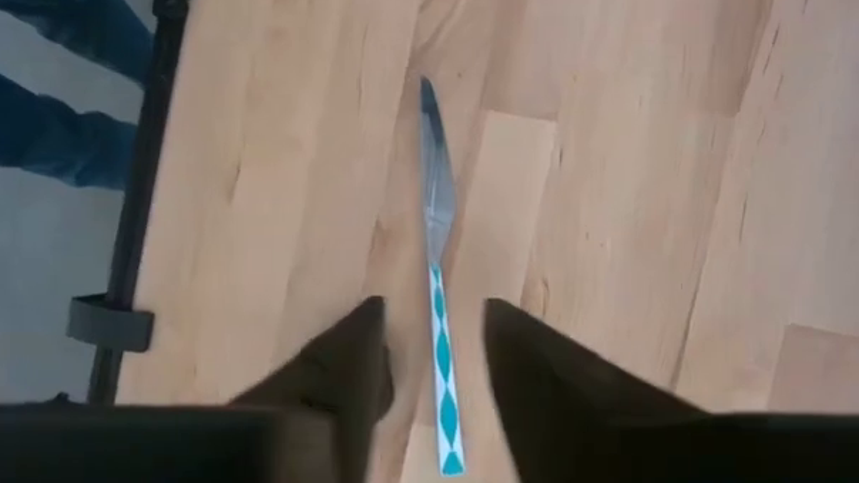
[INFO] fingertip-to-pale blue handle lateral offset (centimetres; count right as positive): +1.9
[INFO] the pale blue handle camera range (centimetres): 26.1
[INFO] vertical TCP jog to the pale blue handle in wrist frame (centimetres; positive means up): -15.6
